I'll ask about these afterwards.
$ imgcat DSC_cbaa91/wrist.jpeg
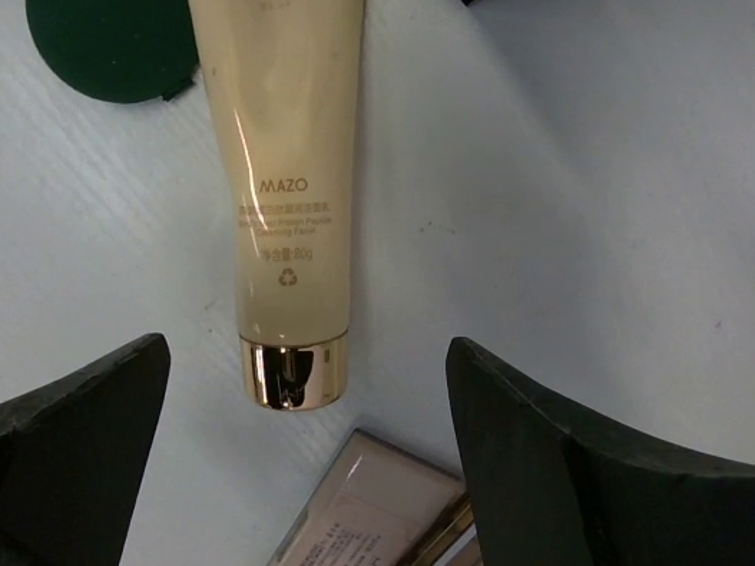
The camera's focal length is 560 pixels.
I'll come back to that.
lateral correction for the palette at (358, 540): right
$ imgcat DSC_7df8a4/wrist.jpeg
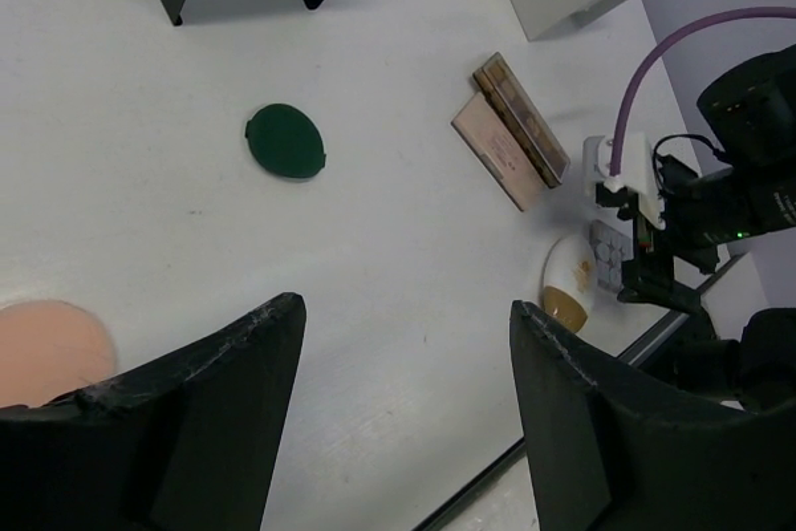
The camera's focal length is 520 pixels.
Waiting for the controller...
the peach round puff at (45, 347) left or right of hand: left
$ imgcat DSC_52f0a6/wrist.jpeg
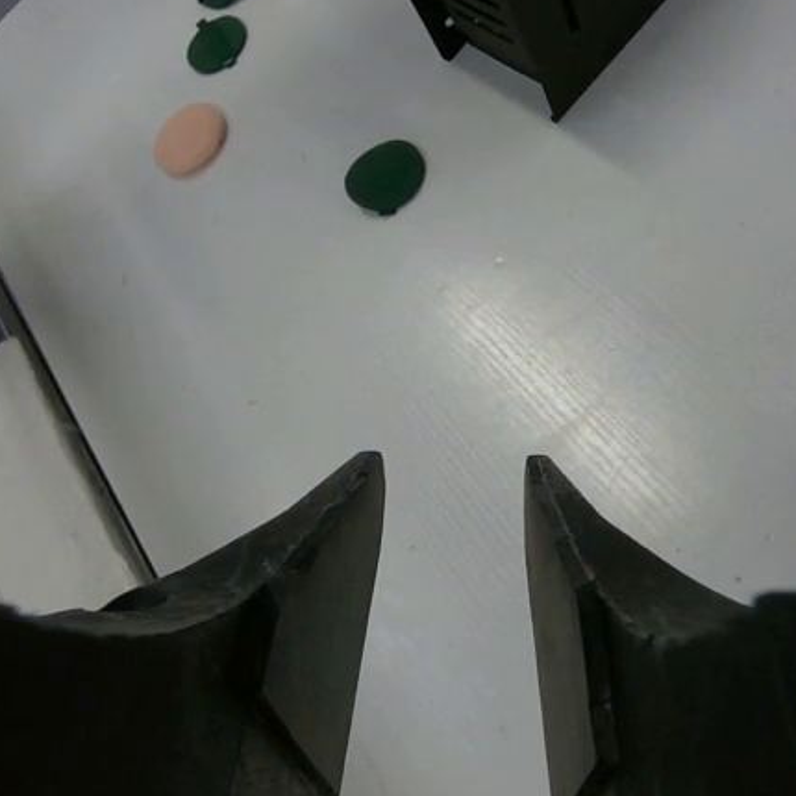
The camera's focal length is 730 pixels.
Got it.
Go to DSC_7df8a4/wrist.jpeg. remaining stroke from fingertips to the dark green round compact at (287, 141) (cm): 18.8
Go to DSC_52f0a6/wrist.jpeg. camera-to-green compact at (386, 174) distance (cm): 46.7
